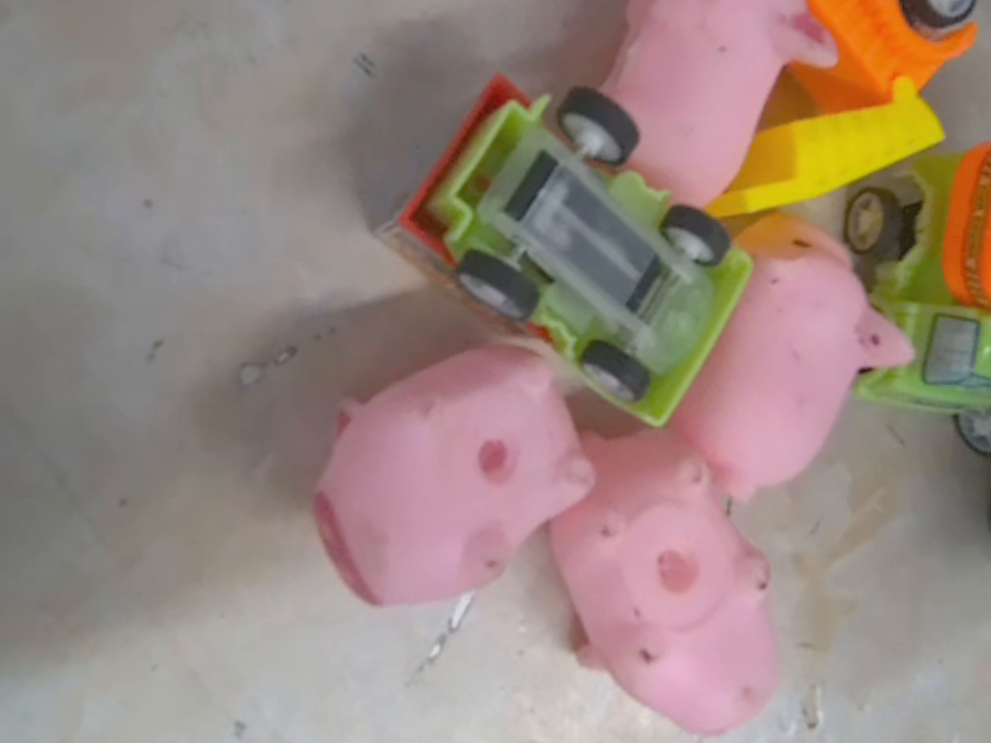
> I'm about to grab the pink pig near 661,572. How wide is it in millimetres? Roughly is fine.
31
